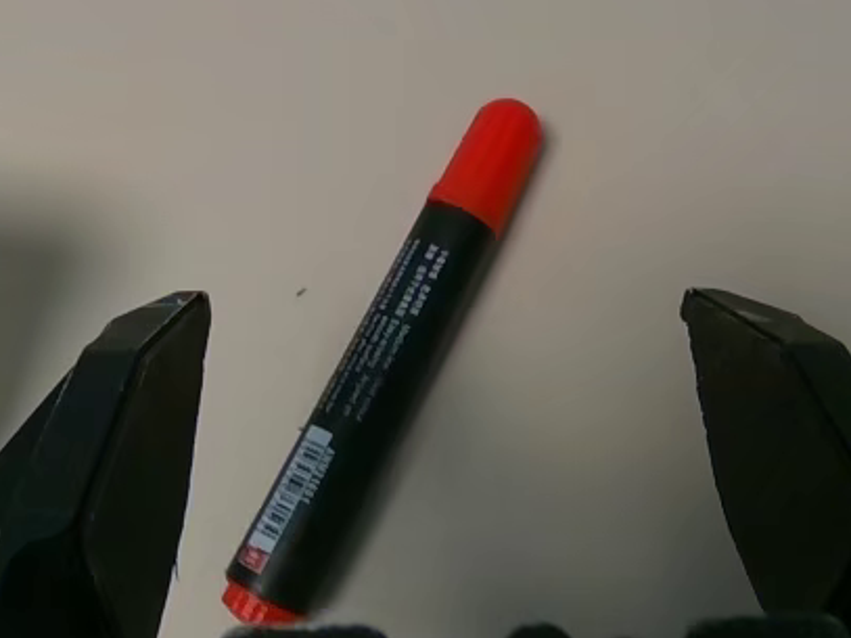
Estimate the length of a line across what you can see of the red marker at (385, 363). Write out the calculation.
Actual size ≈ 1.7 cm
Endpoints: (349, 345), (425, 384)
Size in the image = √((425 − 349)² + (384 − 345)²) = 85 px
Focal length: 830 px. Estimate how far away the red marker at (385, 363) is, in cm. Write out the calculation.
Depth = focal length × actual size ÷ size in the image = 830 × 1.7 ÷ 85 = 16.6 cm
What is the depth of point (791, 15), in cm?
19.9
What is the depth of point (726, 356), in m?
0.109
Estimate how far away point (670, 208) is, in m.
0.184
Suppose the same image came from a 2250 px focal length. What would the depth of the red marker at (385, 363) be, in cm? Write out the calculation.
Depth = focal length × actual size ÷ size in the image = 2250 × 1.7 ÷ 85 = 45.0 cm
